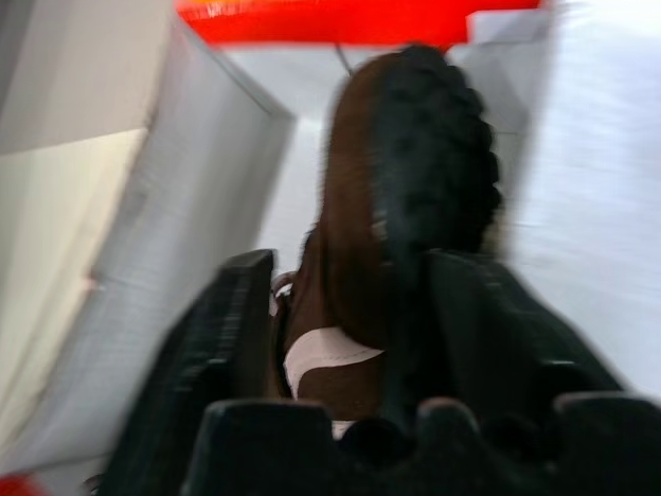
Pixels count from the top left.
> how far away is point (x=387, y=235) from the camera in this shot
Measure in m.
around 0.101 metres
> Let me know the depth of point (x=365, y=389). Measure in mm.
around 108 millimetres
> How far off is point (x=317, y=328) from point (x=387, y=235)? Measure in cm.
around 3.4 centimetres
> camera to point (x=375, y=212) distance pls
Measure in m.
around 0.100 metres
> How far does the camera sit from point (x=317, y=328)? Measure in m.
around 0.115 metres
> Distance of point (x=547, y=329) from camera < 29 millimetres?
no
